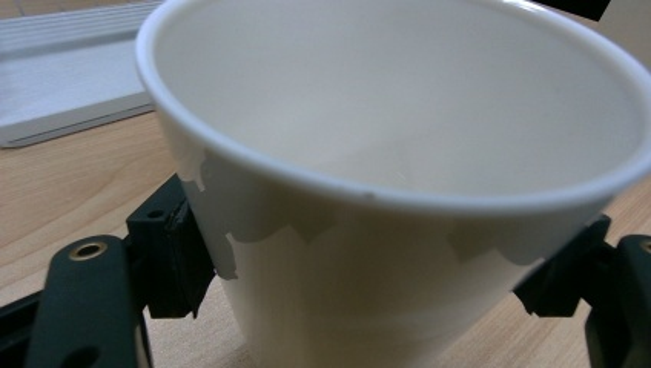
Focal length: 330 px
point x=94, y=52 → point x=89, y=186 length (centimetres): 11.8
point x=48, y=39 → point x=79, y=40 length (centimetres): 2.0
point x=340, y=106 → point x=82, y=97 length (centimetres): 16.9
extra depth of point x=48, y=39 over point x=82, y=97 (centimetres): 4.5
more remote of point x=89, y=186 and point x=340, y=106: point x=89, y=186
